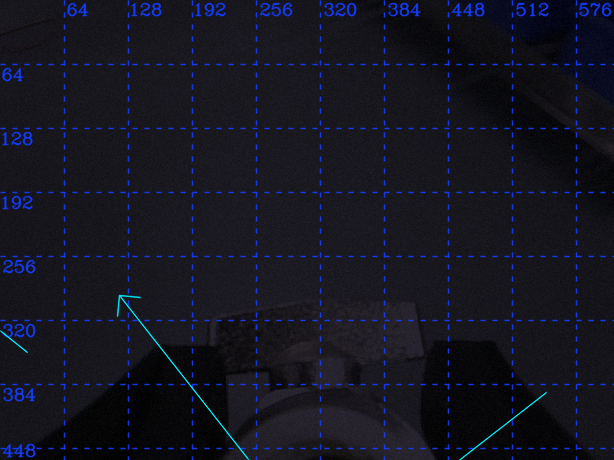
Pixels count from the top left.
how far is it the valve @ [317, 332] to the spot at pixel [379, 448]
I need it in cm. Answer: 3
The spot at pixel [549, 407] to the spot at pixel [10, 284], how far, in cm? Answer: 129
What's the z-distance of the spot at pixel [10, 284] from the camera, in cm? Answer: 146
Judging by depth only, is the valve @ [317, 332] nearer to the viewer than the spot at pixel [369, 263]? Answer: Yep
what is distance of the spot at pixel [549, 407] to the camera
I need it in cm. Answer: 130
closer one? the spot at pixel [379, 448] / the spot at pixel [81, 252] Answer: spot at pixel [379, 448]
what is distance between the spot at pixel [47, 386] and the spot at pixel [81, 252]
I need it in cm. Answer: 36
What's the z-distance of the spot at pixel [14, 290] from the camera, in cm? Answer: 144
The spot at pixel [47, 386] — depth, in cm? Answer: 129
